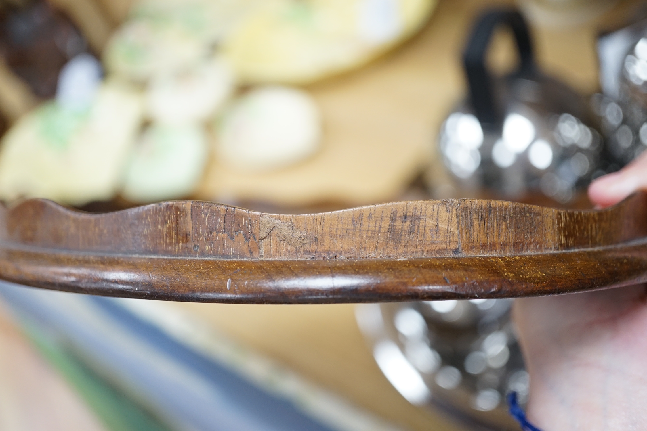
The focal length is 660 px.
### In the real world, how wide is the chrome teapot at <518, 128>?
Just about 18.1 cm.

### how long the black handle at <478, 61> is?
Maybe 10.5 cm.

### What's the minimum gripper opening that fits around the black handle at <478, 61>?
About 6.6 cm.

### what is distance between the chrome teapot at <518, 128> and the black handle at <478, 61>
The distance is about 8.7 cm.

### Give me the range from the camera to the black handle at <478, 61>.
Roughly 57.3 cm from the viewpoint.

